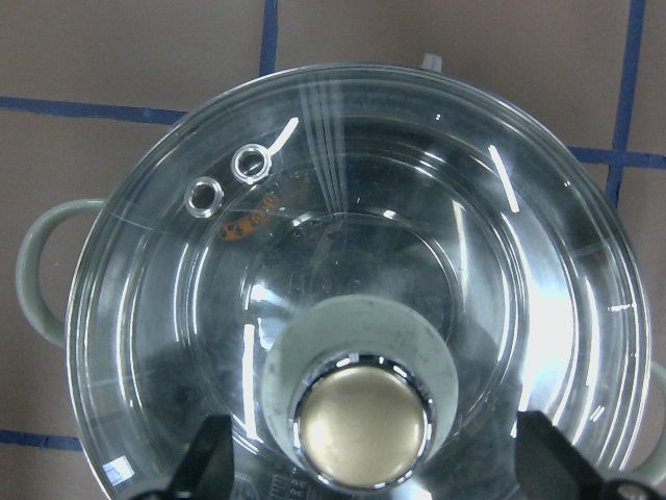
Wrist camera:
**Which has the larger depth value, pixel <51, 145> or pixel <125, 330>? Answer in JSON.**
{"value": "pixel <51, 145>"}

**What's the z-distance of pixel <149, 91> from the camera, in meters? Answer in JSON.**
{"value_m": 0.327}

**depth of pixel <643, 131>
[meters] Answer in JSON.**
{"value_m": 0.323}

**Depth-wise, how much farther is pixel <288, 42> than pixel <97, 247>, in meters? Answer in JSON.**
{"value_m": 0.124}

